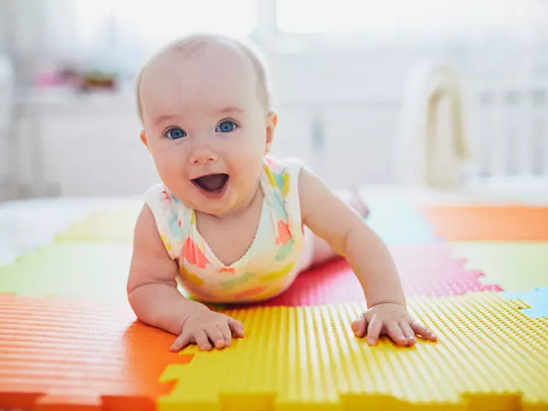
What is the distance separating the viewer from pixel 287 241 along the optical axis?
865 millimetres

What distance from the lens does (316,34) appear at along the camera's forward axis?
263cm

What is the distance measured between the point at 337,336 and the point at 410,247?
59cm

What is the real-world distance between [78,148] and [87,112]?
0.51 ft

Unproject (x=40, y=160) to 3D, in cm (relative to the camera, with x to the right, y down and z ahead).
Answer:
(-97, -19, 253)

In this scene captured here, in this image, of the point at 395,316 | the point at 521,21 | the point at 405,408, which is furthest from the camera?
the point at 521,21

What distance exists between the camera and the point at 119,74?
102 inches

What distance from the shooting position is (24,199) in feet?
8.47

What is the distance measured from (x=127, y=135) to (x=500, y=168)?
1.53 meters

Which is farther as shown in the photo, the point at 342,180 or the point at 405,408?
the point at 342,180

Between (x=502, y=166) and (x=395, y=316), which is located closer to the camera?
(x=395, y=316)

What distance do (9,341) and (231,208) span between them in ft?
1.07

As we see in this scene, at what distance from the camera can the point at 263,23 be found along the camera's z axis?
8.66ft

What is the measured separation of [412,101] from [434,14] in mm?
569

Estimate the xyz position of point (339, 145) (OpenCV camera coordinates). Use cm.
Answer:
(27, -25, 253)

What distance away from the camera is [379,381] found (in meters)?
0.57

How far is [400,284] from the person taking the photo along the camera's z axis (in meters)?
0.78

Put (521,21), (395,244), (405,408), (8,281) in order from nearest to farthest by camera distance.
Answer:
(405,408) → (8,281) → (395,244) → (521,21)

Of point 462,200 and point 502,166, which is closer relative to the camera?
point 462,200

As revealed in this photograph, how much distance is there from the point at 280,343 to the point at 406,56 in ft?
7.04

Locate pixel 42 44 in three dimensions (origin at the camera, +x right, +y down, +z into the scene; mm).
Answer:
(-978, -682, 2560)

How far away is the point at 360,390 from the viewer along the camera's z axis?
55 centimetres

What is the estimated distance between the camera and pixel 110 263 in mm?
1175
